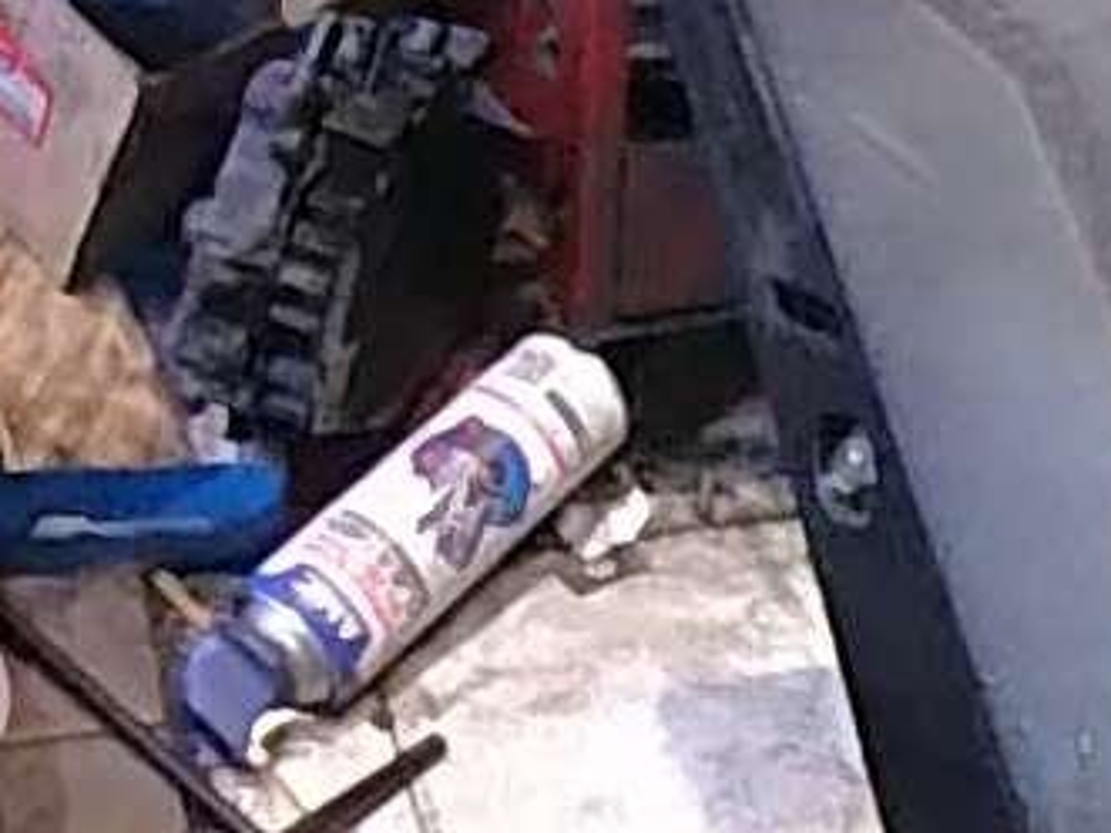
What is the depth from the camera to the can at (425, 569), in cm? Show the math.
Edges: (192, 730), (612, 370)
True size across the view ~ 24.2 cm
Apparent size = sqrt((612 - 192)**2 + (730 - 370)**2) = 553 px
Focal length ~ 2040 px
Depth = focal length * true size / apparent size = 2040 * 24.2 / 553 = 89.3 cm
